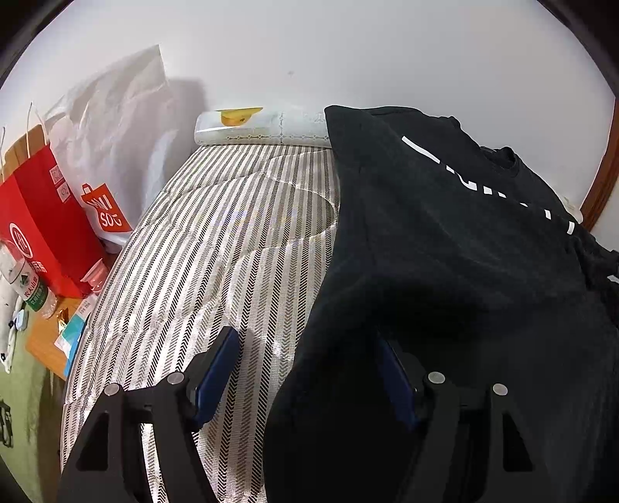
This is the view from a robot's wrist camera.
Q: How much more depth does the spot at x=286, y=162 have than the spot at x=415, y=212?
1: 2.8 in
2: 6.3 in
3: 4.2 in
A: 1
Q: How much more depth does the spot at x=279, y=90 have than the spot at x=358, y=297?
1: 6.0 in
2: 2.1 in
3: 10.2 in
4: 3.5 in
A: 1
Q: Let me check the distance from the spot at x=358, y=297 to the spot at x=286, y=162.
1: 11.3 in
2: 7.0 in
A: 2
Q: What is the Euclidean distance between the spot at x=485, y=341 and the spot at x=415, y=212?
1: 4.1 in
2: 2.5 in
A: 1
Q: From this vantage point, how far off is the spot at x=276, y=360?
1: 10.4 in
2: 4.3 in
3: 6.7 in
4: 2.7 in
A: 2
